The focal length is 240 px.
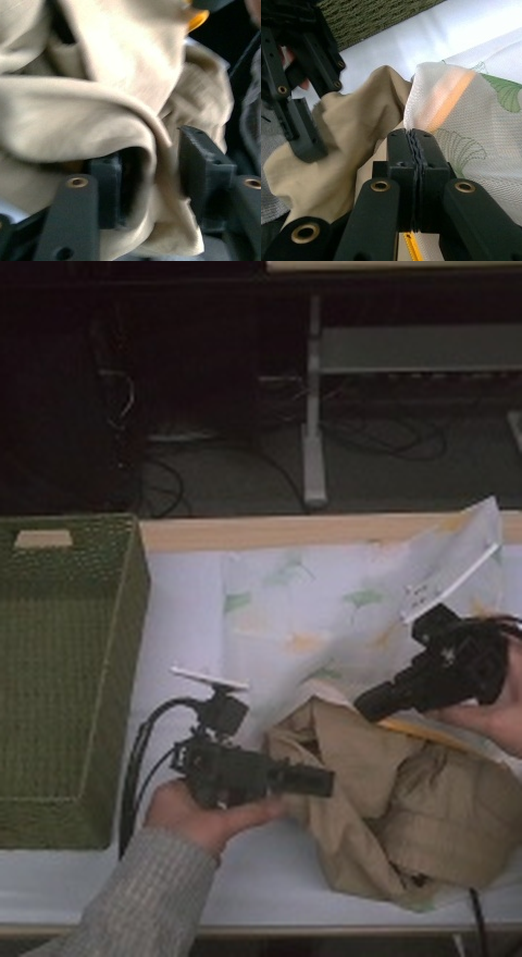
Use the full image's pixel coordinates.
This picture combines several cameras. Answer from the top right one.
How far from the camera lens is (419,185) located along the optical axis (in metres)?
0.085

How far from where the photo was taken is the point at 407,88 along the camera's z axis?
186mm

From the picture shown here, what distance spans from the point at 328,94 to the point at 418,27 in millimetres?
211

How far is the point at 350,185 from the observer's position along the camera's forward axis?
0.178m

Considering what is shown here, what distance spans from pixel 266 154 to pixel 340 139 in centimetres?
33.8

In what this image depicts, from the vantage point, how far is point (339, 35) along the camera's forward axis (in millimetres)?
334

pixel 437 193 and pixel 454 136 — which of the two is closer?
pixel 437 193

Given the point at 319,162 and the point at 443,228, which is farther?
the point at 319,162

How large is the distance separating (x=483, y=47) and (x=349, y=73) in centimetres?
17.6

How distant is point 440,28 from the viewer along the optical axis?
32.0cm

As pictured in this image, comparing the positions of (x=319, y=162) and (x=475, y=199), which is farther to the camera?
(x=319, y=162)

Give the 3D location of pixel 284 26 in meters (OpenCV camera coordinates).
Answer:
(-0.079, -0.077, 0.171)

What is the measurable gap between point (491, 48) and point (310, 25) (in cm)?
20.6

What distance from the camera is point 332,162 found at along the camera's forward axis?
171 millimetres

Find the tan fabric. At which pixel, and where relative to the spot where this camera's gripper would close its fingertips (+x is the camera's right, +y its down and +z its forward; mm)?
(339, 141), offset (-43, 2, 60)

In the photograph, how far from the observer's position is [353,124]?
0.174m

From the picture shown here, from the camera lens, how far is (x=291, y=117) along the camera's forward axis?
146mm

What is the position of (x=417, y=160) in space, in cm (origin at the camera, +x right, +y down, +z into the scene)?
(0.9, 1.1, 8.9)
